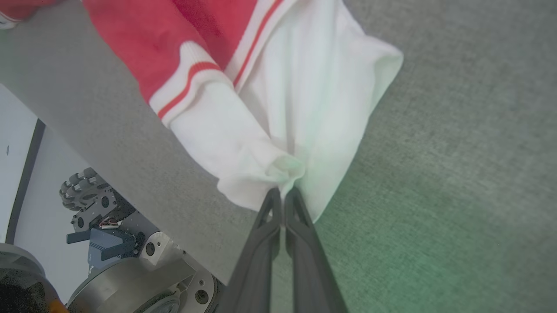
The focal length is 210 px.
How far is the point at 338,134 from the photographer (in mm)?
90

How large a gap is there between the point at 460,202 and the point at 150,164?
0.576 ft

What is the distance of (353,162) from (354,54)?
4.6 cm

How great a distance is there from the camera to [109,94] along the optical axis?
15.9 cm

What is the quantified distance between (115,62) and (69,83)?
0.07m

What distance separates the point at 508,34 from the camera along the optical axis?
7.7 cm

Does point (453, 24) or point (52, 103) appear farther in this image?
point (52, 103)

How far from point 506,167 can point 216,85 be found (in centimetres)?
12.2

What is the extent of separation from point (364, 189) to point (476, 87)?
5.9 centimetres

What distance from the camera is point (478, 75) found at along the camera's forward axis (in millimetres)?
81

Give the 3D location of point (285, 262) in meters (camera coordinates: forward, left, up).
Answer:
(0.120, -0.004, -0.060)

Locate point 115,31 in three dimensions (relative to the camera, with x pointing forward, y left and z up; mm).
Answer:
(118, 92, 71)

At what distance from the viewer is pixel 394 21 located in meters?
0.09

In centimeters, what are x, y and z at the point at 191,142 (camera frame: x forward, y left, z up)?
(10.6, 4.2, 0.6)

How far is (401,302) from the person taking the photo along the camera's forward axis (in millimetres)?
95

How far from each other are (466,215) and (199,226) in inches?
5.53

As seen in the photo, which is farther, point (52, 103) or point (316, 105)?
point (52, 103)

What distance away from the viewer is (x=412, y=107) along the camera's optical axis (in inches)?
3.51

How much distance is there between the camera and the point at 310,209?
0.10 m

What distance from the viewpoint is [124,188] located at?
6.84 inches
